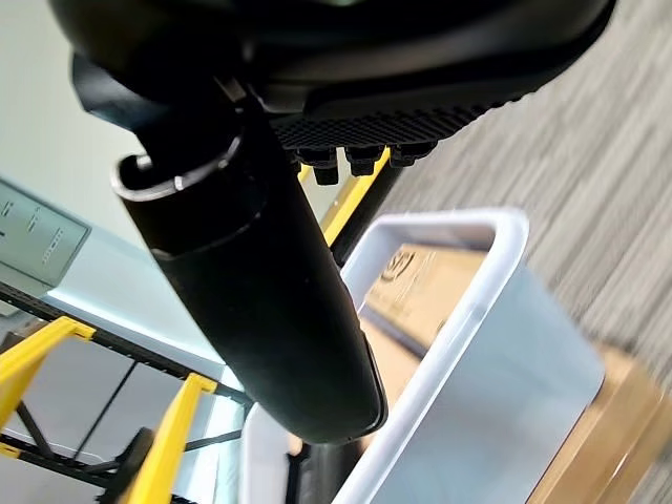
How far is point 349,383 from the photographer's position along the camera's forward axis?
3.02 inches

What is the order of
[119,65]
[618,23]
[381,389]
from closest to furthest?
[119,65] → [381,389] → [618,23]

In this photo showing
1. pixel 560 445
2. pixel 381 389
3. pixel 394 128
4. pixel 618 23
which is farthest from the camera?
pixel 618 23

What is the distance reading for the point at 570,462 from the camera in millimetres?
406

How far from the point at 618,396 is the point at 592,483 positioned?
12.3cm

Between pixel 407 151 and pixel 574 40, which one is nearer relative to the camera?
pixel 574 40

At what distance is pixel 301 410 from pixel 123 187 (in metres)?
0.061

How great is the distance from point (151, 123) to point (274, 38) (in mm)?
22

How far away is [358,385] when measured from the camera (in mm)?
79

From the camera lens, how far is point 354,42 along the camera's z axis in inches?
1.66

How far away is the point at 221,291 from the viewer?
5.6cm

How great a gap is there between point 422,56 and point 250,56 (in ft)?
0.078

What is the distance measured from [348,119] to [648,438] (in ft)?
2.192

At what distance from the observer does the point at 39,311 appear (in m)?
0.946

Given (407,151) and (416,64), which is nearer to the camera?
(416,64)

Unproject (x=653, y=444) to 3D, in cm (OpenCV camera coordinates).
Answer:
(47.4, 27.2, 46.2)

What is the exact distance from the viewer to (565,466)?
1.322ft

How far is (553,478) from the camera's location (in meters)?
0.399

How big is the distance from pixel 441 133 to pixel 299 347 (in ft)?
0.183

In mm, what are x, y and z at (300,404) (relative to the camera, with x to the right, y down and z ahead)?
(-8, 34, 76)

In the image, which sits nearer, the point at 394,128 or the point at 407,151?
the point at 394,128

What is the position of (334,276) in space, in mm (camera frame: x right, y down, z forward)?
(0, 3, 68)

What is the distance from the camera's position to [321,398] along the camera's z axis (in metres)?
0.076
